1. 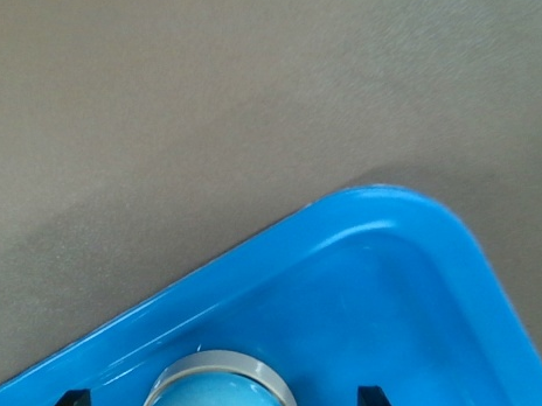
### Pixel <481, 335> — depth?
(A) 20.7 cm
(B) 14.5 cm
B

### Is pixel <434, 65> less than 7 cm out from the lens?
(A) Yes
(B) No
B

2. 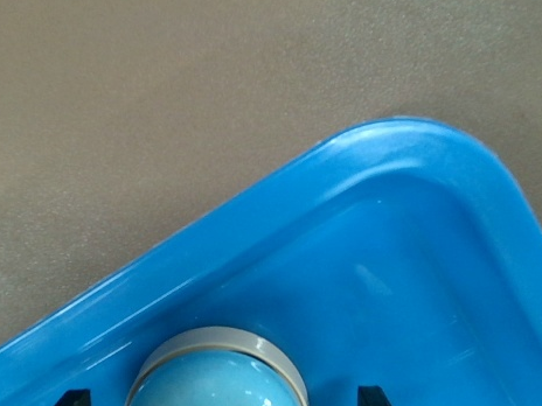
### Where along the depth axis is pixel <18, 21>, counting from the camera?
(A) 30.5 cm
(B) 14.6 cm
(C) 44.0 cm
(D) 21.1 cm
B

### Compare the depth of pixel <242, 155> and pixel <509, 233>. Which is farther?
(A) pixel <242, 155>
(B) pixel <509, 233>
A

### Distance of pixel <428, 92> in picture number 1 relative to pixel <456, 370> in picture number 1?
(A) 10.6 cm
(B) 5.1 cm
A

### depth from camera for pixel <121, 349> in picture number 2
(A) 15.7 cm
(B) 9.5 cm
A

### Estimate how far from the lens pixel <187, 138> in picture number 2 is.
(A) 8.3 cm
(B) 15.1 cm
B

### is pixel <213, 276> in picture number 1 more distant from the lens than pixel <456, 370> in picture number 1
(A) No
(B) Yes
A

